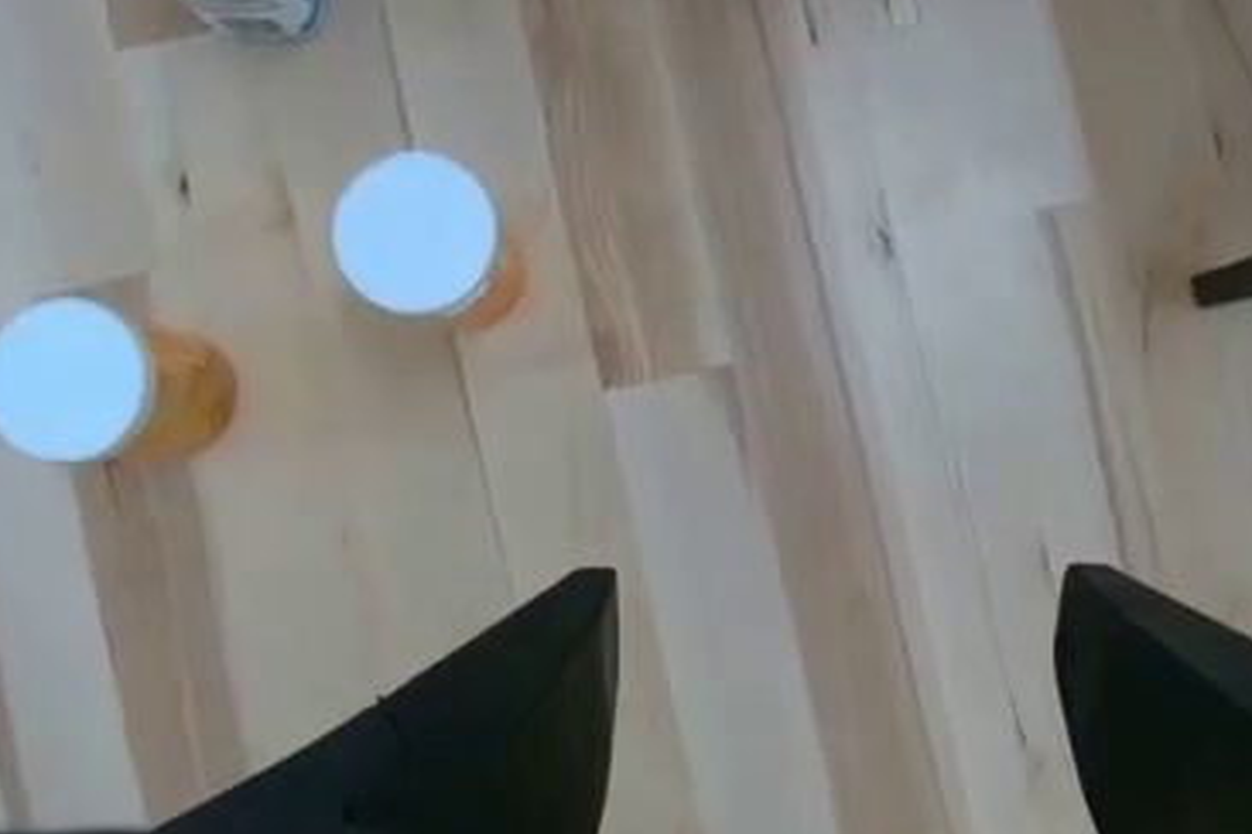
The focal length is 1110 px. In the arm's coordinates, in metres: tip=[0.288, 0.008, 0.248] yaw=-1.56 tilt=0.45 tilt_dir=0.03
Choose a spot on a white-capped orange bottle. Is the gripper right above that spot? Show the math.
White-capped orange bottle: at (104, 387)
Where the gripper would land: (779, 554)
Gap right in the image: about -0.185 m
Gap up in the image: about 0.046 m
Image right, in the arm's axes = (cos(yaw), sin(yaw)) = (cos(-1.56), sin(-1.56)) = (0.011, -1.000)
Image up, in the arm's axes = (-sin(yaw), cos(yaw)) = (1.000, 0.011)
Move = gap right * image right + gap up * image up = -0.185 * (0.011, -1.000) + 0.046 * (1.000, 0.011) = (0.044, 0.186) m
Goal = tip + move = (0.288, 0.008) + (0.044, 0.186) = (0.332, 0.194) m
Distance to move = sqrt(0.044^2 + 0.186^2) = 0.191 m
Lined up (within 0.02 m)? 0.191 >= 0.02, so no
